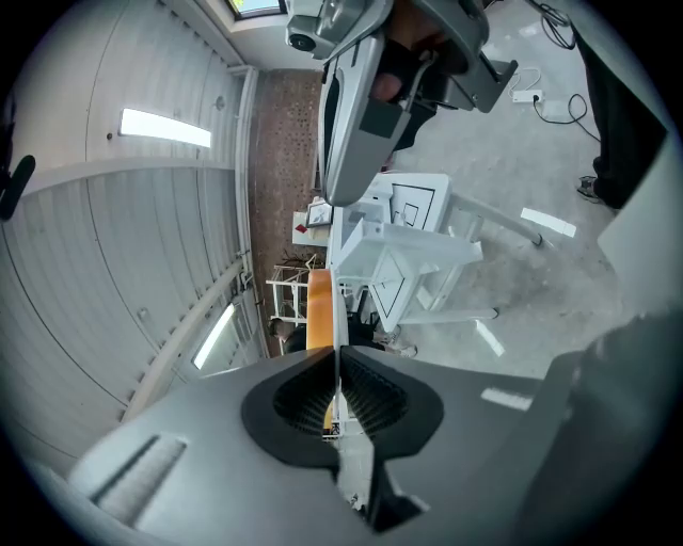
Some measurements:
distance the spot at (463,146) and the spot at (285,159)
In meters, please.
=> About 2.686 meters apart.
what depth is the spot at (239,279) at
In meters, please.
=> That's 3.033 meters.
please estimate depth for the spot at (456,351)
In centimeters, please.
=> I'd say 101.6 centimeters.
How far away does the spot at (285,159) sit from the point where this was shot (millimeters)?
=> The spot at (285,159) sits about 2463 millimeters away.
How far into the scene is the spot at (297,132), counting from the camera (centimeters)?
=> Depth: 225.4 centimeters.
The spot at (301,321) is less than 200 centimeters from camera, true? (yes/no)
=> No.
